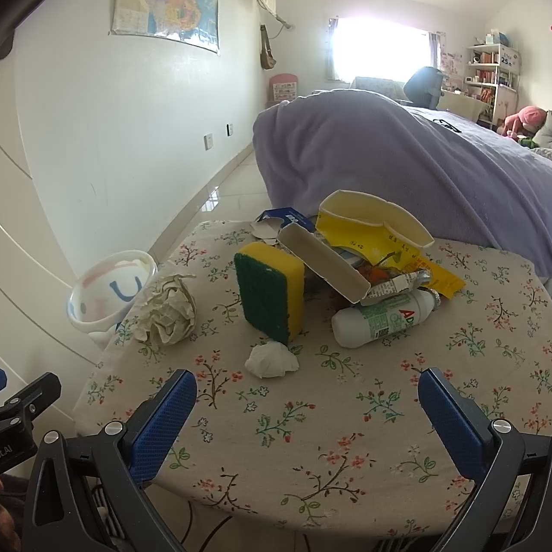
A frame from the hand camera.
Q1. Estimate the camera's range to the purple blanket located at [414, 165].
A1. About 0.342 m.

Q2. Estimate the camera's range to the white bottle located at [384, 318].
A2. About 0.245 m.

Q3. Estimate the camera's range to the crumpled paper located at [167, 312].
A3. About 0.243 m.

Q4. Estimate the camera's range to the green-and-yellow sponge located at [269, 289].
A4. About 0.220 m.

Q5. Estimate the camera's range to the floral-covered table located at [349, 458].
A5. About 0.181 m.

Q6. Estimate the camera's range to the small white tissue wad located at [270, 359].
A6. About 0.228 m.

